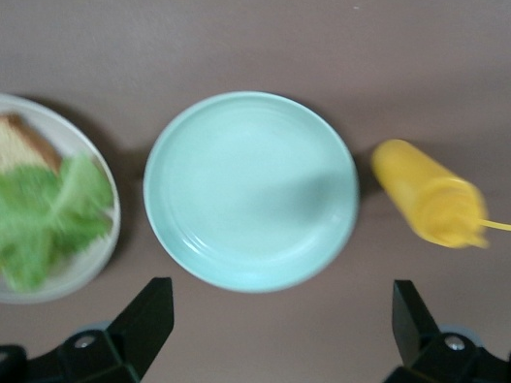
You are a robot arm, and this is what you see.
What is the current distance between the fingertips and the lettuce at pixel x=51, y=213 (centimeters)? About 27.2 centimeters.
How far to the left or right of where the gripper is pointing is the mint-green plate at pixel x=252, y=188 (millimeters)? Best guess: 46 millimeters to the left.
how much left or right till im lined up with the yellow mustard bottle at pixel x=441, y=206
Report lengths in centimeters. Best guess: 9.4 centimeters to the right.
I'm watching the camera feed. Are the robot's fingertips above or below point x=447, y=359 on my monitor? The robot's fingertips appear above point x=447, y=359 in the camera image.
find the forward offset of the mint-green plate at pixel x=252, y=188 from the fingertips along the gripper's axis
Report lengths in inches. Approximately 8.3 inches.
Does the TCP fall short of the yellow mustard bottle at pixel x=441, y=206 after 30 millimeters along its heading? Yes
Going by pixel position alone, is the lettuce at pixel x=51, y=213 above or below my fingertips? The lettuce at pixel x=51, y=213 appears above the fingertips in the camera image.
